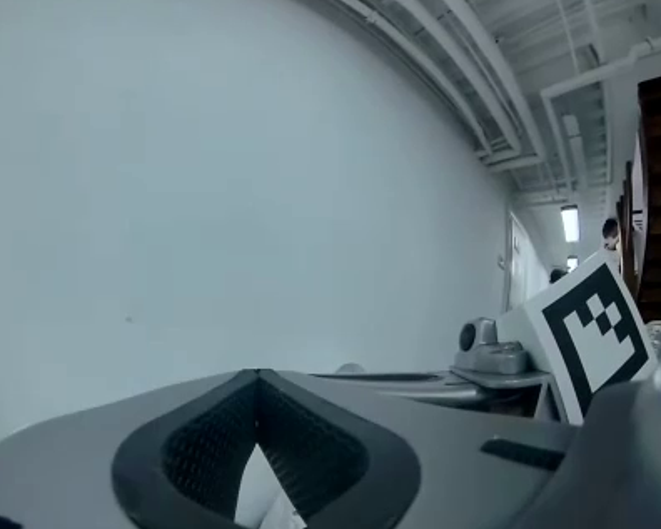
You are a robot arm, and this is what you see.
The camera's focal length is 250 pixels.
| depth of the point at <394, 299> | 44.5 in |
| est. distance the point at <449, 236> to the point at <338, 449> | 63.9 in |
| camera-to-point at <329, 186> distance | 35.0 in |
| lens-to-point at <354, 30> distance | 42.4 in |
| real distance the point at <354, 30> to the point at <329, 186> | 39.2 in |
| straight-line distance the point at <126, 264> to the point at <394, 299> | 40.0 in |
| nearer item, the point at <338, 449> vs the point at <45, 142> | the point at <338, 449> |
